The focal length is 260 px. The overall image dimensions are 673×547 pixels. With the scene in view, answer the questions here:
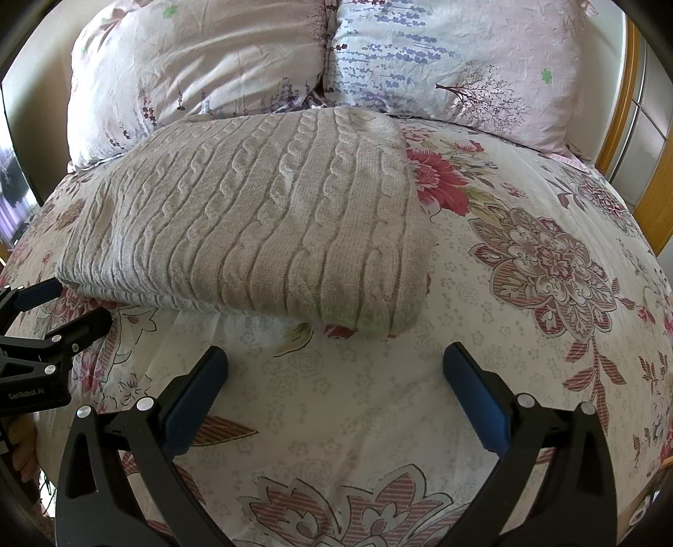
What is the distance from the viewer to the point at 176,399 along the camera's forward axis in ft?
0.217

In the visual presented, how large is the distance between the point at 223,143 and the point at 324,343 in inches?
5.52

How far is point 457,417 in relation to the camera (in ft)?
0.293

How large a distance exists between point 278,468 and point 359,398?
1.78 inches

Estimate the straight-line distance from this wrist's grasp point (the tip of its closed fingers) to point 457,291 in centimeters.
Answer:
7.1

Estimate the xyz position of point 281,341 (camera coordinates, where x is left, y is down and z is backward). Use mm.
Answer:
(26, 32, -118)

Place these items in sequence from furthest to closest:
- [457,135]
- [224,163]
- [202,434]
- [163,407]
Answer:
[457,135], [224,163], [202,434], [163,407]

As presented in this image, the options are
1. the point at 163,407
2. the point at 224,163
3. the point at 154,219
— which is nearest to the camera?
the point at 163,407

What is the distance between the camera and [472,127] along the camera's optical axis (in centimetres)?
30.4

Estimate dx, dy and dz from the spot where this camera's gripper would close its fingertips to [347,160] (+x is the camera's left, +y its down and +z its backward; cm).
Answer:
(-0.5, -10.1, -0.8)

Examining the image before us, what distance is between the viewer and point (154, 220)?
10.8 cm

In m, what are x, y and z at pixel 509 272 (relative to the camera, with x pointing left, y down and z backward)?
(-0.113, 0.000, -0.142)

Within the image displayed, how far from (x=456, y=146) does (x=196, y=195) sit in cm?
28.3

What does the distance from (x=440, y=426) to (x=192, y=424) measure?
9.6 cm

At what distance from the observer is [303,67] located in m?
0.260

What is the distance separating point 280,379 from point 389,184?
10.5 cm

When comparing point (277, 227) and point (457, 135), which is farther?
point (457, 135)

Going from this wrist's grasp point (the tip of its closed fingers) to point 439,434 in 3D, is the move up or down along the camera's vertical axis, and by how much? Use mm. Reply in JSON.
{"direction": "down", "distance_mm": 30}

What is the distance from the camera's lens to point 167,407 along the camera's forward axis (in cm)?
6.1

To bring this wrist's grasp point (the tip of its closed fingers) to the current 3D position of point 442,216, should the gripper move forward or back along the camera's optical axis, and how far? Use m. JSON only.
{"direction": "forward", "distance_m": 0.047}

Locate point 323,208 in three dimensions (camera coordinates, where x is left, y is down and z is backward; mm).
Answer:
(6, -29, -113)

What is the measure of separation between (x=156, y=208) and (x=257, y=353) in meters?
0.096

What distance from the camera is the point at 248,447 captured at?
8.5 centimetres

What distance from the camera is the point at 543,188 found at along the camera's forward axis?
0.720 feet

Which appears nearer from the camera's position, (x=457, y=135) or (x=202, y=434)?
(x=202, y=434)

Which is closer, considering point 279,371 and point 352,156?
point 279,371

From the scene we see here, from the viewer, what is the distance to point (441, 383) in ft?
0.330
